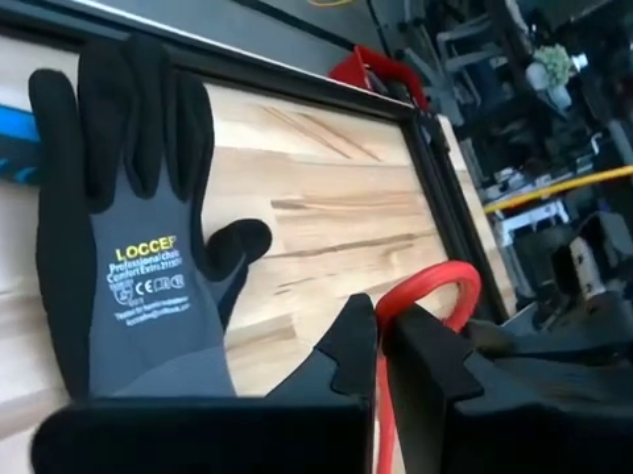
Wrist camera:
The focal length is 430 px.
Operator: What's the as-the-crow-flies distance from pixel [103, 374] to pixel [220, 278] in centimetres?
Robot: ~8.2 cm.
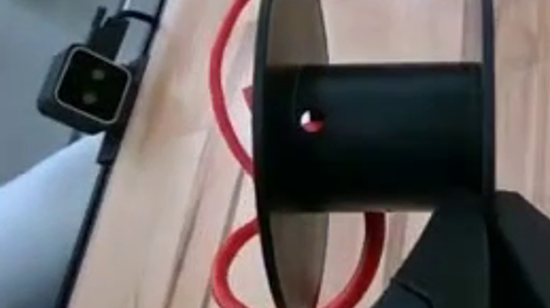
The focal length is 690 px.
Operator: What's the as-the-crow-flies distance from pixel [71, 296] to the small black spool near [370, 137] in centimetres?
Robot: ~38.3 cm.
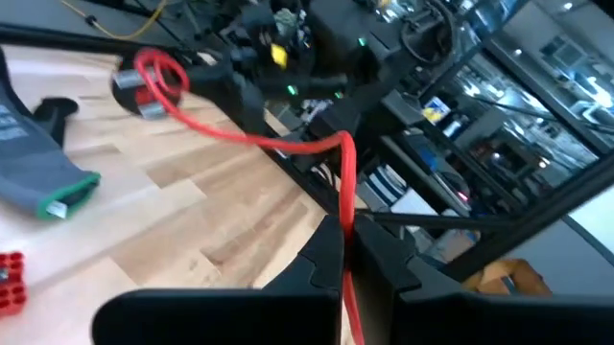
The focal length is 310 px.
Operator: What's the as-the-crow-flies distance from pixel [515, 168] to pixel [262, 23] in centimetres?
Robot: ~382.6 cm.
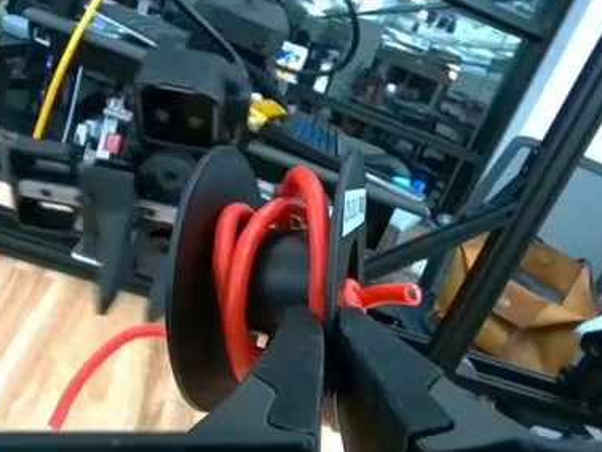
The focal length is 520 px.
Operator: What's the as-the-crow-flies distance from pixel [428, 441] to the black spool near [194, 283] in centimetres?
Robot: ~7.1 cm.
